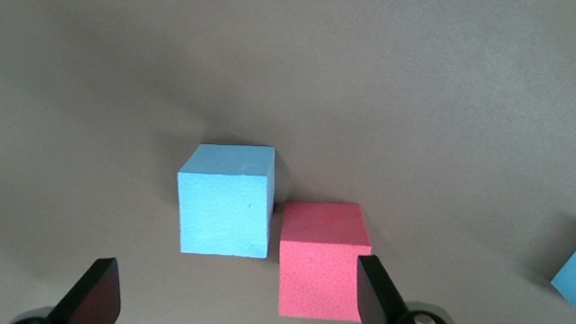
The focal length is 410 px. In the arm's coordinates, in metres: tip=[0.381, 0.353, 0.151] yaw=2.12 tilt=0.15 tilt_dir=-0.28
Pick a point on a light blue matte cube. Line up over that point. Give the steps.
Light blue matte cube: at (226, 180)
Going straight down, the gripper lands at: (261, 184)
Gap right in the picture ≈ -0.021 m
Gap up in the picture ≈ 0.002 m
Picture right, in the arm's axes = (cos(yaw), sin(yaw)) = (cos(2.12), sin(2.12)) = (-0.522, 0.853)
Picture up, in the arm's axes = (-sin(yaw), cos(yaw)) = (-0.853, -0.522)
Move = gap right · picture right + gap up · picture up = -0.021 · (-0.522, 0.853) + 0.002 · (-0.853, -0.522) = (0.009, -0.019) m
New position = tip + move = (0.381, 0.353) + (0.009, -0.019) = (0.390, 0.334) m
Distance to move = √(0.009² + (-0.019)²) = 0.021 m
Already lined up (within 0.02 m)? 0.021 ≥ 0.02, so no
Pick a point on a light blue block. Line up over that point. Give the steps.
Light blue block: at (574, 281)
Going straight down, the gripper lands at: (261, 184)
Gap right in the picture ≈ 0.227 m
Gap up in the picture ≈ -0.094 m
Picture right, in the arm's axes = (cos(yaw), sin(yaw)) = (cos(2.12), sin(2.12)) = (-0.522, 0.853)
Picture up, in the arm's axes = (-sin(yaw), cos(yaw)) = (-0.853, -0.522)
Move = gap right · picture right + gap up · picture up = 0.227 · (-0.522, 0.853) + (-0.094) · (-0.853, -0.522) = (-0.038, 0.243) m
New position = tip + move = (0.381, 0.353) + (-0.038, 0.243) = (0.343, 0.596) m
Distance to move = √((-0.038)² + 0.243²) = 0.246 m
Already lined up (within 0.02 m)? 0.246 ≥ 0.02, so no
